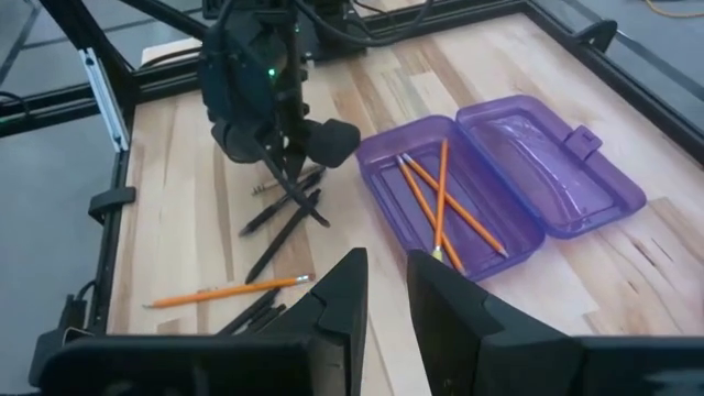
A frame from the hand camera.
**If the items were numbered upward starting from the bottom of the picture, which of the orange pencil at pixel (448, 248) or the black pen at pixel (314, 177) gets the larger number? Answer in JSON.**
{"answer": "the black pen"}

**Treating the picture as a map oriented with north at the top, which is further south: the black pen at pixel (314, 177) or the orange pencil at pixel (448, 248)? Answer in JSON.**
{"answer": "the orange pencil"}

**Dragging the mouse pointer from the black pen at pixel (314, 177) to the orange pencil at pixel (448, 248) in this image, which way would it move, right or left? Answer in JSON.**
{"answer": "right"}

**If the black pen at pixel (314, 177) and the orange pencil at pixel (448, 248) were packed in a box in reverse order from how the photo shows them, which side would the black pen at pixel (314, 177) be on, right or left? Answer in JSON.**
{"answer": "right"}

